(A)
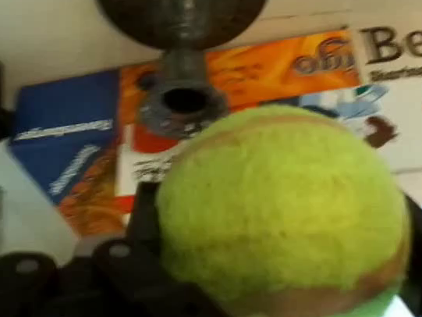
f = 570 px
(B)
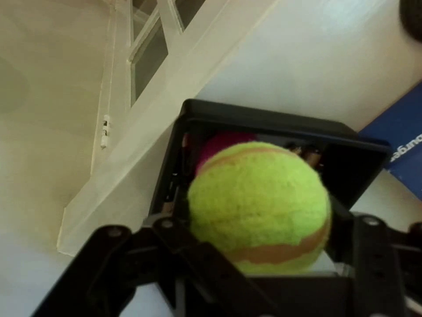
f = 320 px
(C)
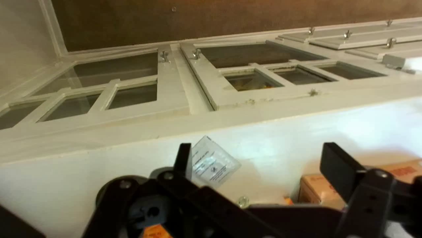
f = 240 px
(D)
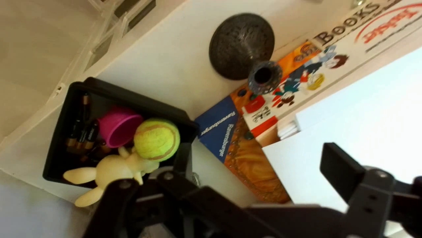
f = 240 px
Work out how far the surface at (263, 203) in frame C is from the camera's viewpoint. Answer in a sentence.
The surface at (263, 203) in frame C sits about 39.3cm away.
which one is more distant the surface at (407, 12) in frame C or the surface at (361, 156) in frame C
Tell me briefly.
Farther: the surface at (407, 12) in frame C
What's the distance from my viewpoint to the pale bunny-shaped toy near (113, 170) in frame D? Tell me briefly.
35.8cm.
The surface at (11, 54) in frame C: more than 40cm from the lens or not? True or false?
True
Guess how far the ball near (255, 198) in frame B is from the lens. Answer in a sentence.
Its depth is about 13.1cm.
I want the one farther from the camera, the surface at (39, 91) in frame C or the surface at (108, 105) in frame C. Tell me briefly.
The surface at (39, 91) in frame C, by depth.
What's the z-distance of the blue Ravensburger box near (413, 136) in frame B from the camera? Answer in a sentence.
Its depth is about 26.1cm.
